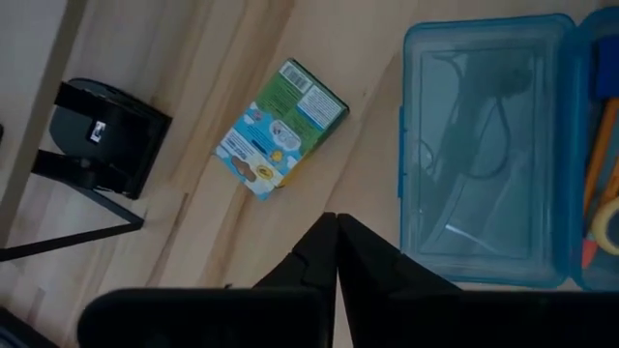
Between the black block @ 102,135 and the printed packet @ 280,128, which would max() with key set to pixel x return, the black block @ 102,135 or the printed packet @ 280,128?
The printed packet.
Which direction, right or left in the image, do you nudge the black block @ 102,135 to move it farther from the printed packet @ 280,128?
Left.
